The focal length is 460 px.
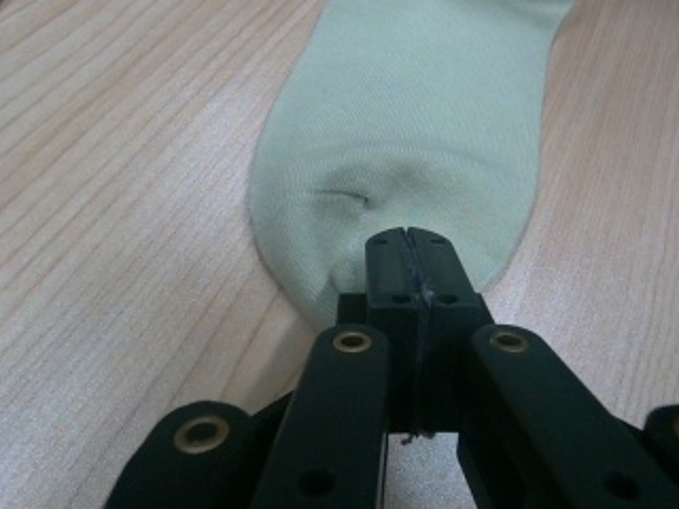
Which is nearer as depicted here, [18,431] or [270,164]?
[18,431]

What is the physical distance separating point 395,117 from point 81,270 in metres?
0.09

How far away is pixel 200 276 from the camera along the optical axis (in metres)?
0.11

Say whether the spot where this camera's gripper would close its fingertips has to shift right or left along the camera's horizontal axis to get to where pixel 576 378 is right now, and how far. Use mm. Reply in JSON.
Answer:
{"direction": "right", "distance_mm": 17}

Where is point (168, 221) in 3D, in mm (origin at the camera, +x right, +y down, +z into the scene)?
(-42, -8, 115)

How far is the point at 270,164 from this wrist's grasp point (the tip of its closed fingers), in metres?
0.05

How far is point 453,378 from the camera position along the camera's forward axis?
76 millimetres

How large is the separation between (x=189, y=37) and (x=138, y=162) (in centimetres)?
4.9

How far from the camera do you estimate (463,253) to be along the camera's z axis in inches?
4.37

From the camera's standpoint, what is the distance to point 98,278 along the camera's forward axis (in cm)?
10.7

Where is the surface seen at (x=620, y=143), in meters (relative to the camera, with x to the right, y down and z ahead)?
(0.092, -0.037, 0.146)

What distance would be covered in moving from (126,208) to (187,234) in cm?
1.7

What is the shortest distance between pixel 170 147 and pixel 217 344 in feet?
0.18

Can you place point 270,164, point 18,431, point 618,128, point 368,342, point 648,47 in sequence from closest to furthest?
point 368,342 < point 18,431 < point 270,164 < point 618,128 < point 648,47

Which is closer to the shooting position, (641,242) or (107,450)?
(107,450)

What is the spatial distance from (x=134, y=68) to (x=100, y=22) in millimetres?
22

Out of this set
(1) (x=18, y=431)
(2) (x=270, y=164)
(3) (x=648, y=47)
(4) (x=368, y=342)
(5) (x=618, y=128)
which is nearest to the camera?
(4) (x=368, y=342)

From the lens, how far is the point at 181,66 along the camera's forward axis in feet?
0.45

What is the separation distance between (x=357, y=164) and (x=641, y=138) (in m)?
0.11

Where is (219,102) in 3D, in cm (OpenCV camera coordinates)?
(-3.4, -4.4, 13.4)

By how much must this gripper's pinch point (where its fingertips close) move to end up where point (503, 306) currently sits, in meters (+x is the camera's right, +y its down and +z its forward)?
(0.027, 0.006, 0.002)

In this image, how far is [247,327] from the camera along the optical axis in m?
0.11

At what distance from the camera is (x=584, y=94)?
0.507 feet

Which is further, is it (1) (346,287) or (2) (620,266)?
(2) (620,266)

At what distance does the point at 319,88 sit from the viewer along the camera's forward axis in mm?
139

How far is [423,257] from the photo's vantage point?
0.295ft

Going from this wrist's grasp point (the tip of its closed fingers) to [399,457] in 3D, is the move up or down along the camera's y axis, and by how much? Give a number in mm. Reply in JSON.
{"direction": "down", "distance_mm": 35}
